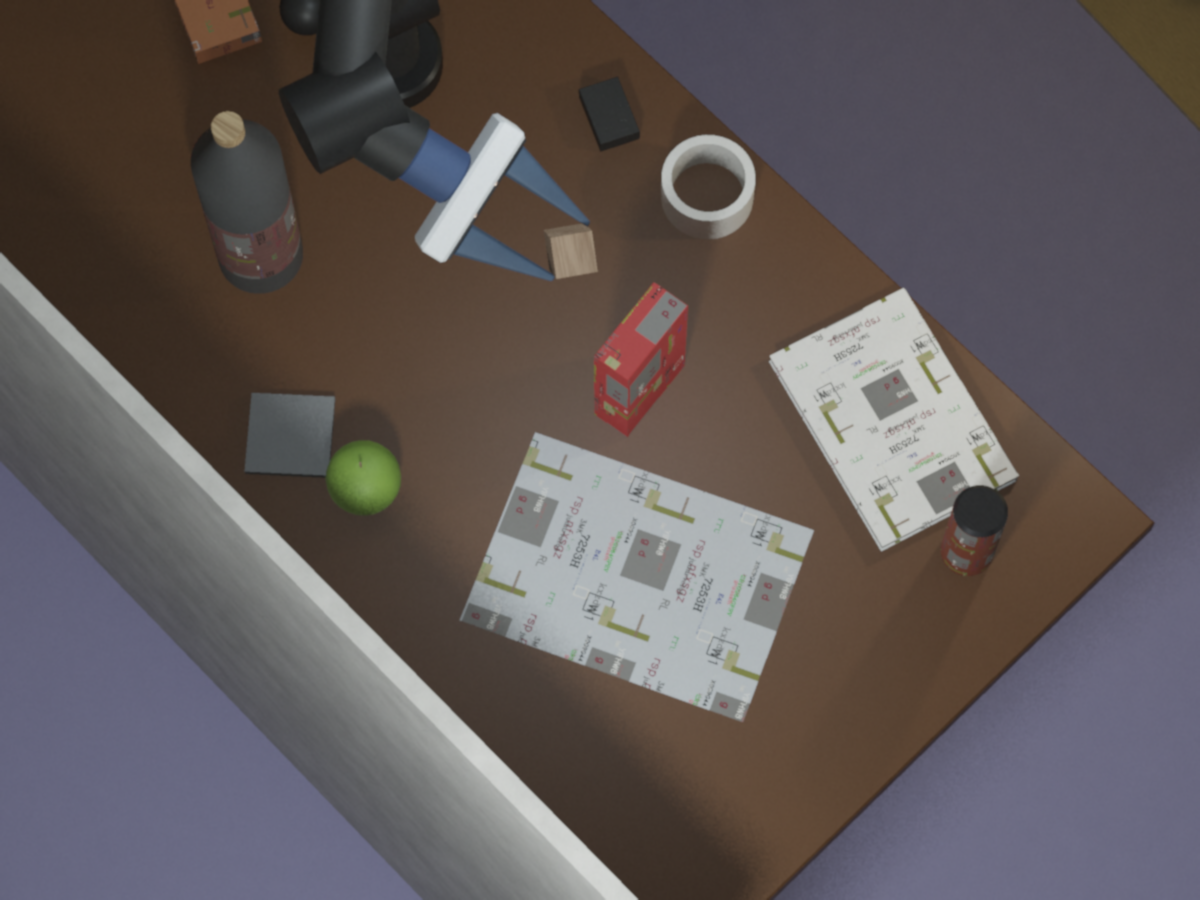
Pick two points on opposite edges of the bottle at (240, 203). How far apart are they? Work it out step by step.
Physical size ≈ 8.7 cm
Edges: (203, 212), (290, 192)
Size in the image = √((290 - 203)² + (212 - 192)²) = 89 px
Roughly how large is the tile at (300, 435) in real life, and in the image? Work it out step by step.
Physical size ≈ 8.4 cm
Edges: (248, 433), (331, 437)
Size in the image = √((331 - 248)² + (437 - 433)²) = 83 px
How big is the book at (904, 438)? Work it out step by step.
Physical size ≈ 22.9 cm
Edges: (836, 322), (949, 513)
Size in the image = √((949 - 836)² + (513 - 322)²) = 222 px
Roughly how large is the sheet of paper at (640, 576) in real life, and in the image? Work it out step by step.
Physical size ≈ 29.6 cm
Edges: (498, 525), (777, 626)
Size in the image = √((777 - 498)² + (626 - 525)²) = 297 px
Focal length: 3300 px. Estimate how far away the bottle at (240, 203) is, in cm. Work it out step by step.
Distance from the camera = focal length · physical size / size in the image = 3300 · 8.7 / 89 = 322.6 cm
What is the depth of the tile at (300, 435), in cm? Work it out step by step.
Distance from the camera = focal length · physical size / size in the image = 3300 · 8.4 / 83 = 334.0 cm
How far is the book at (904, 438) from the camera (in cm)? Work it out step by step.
Distance from the camera = focal length · physical size / size in the image = 3300 · 22.9 / 222 = 340.4 cm
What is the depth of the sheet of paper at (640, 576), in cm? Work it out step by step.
Distance from the camera = focal length · physical size / size in the image = 3300 · 29.6 / 297 = 328.9 cm
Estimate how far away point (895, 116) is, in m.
4.478
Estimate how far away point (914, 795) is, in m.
4.169
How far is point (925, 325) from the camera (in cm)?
334.8
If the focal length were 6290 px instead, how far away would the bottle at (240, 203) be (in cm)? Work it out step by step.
Distance from the camera = focal length · physical size / size in the image = 6290 · 8.7 / 89 = 614.9 cm
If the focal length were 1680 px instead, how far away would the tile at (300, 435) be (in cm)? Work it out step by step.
Distance from the camera = focal length · physical size / size in the image = 1680 · 8.4 / 83 = 170.0 cm
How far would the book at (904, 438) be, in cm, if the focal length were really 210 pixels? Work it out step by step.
Distance from the camera = focal length · physical size / size in the image = 210 · 22.9 / 222 = 21.7 cm
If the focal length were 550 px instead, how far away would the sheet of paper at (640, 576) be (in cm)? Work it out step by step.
Distance from the camera = focal length · physical size / size in the image = 550 · 29.6 / 297 = 54.8 cm
